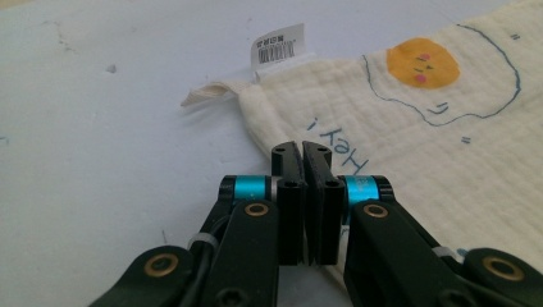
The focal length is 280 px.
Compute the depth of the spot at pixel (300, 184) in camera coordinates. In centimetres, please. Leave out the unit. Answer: 7.7
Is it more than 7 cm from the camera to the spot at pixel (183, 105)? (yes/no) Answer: yes
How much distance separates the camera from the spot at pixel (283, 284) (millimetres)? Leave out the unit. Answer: 95
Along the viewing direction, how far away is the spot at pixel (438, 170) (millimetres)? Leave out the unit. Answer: 116
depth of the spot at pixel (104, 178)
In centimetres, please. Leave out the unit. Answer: 11.9
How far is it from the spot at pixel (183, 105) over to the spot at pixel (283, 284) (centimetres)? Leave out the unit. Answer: 9.4
